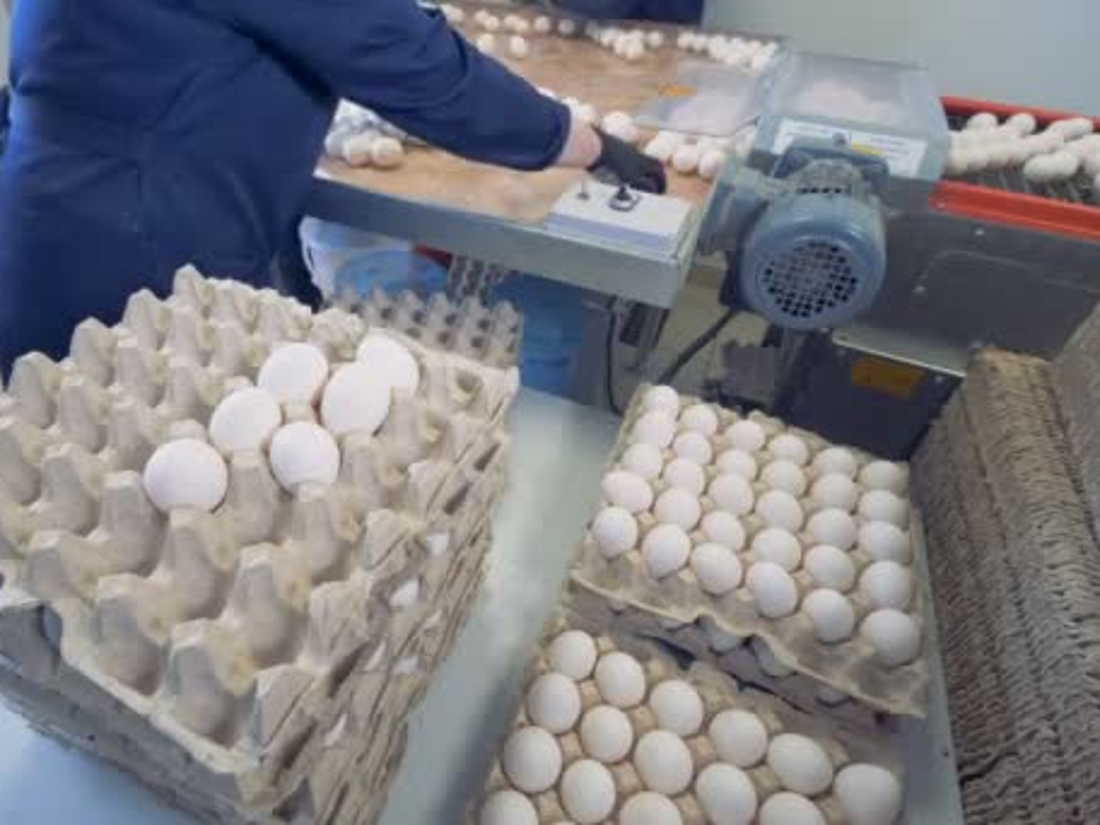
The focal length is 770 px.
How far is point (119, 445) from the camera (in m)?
0.51
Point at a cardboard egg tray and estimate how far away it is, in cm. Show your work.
Pixel: (741, 616)
Edges: (589, 534), (925, 698)
Size in the image = sqrt((925 - 589)^2 + (698 - 534)^2) = 374 px
Physical size ≈ 28.9 cm
Depth = focal length * physical size / size in the image = 770 * 28.9 / 374 = 59.5 cm
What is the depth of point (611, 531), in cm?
62.5
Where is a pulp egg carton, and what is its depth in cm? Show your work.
Pixel: (761, 551)
Edges: (611, 464), (922, 640)
Size in the image = sqrt((922 - 611)^2 + (640 - 464)^2) = 357 px
Physical size ≈ 29.3 cm
Depth = focal length * physical size / size in the image = 770 * 29.3 / 357 = 63.2 cm
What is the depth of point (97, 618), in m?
0.43
